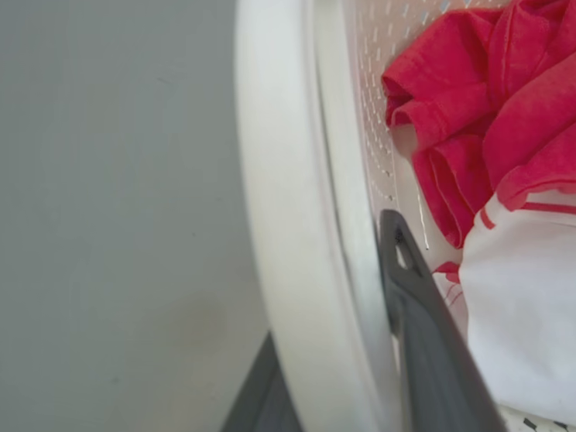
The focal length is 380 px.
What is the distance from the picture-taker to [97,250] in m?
0.420

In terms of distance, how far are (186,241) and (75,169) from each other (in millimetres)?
143

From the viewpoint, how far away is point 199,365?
37.4 cm

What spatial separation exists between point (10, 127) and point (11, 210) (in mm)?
91

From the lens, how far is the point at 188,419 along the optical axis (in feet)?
1.176

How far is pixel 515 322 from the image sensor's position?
0.459ft

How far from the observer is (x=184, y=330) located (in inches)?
15.33

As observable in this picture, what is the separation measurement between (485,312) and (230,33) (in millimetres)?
374

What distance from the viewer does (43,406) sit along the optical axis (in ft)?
1.296

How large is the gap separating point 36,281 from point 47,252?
3.1 cm

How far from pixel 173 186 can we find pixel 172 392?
0.643ft

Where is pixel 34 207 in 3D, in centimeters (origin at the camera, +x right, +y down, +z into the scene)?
(-26.4, -1.0, 43.5)

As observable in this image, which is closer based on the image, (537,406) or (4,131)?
(537,406)

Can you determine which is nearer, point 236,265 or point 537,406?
point 537,406

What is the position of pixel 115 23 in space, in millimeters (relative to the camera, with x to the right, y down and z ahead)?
(-185, -209, 429)

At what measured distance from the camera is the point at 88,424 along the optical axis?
38.1cm

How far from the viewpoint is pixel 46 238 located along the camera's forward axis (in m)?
0.431

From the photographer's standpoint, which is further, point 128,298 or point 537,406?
point 128,298

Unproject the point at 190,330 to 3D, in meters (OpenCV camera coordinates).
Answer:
(-0.092, 0.110, 0.386)

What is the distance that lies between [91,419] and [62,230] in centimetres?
18.8

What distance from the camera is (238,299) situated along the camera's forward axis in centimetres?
38.5
